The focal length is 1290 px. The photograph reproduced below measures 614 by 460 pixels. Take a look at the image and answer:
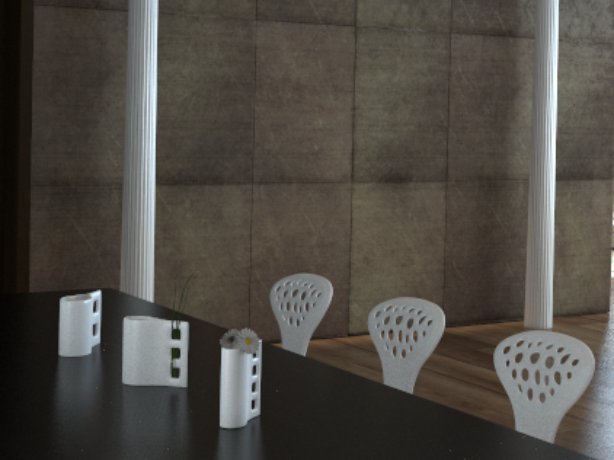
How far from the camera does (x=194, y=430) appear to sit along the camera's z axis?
307 cm

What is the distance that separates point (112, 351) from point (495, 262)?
5316 mm

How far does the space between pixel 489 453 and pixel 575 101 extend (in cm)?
665

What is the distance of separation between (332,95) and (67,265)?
1.98m

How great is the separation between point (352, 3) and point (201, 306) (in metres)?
2.14

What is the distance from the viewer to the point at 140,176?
23.9 feet

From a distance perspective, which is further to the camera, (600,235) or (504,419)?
(600,235)

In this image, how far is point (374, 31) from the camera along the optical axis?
8295 millimetres

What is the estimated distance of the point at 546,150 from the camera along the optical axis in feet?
28.6

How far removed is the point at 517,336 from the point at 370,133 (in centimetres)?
453

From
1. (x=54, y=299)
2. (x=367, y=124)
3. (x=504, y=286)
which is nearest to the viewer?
(x=54, y=299)

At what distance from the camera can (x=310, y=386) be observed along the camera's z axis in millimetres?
3549

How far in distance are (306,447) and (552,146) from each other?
6.14 meters

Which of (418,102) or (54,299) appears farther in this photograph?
(418,102)

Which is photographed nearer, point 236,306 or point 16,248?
point 16,248

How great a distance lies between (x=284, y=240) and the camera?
8116 mm

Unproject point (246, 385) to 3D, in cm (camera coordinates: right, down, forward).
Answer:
(-14, 36, 311)

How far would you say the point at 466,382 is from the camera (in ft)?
23.3

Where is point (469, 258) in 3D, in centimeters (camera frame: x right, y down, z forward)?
(112, 20, 885)

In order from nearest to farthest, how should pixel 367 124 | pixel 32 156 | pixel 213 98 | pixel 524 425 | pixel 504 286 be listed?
pixel 524 425 < pixel 32 156 < pixel 213 98 < pixel 367 124 < pixel 504 286

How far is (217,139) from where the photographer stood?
782 centimetres

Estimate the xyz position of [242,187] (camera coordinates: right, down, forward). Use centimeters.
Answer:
(-39, -26, 793)

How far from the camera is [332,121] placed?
8.20 meters
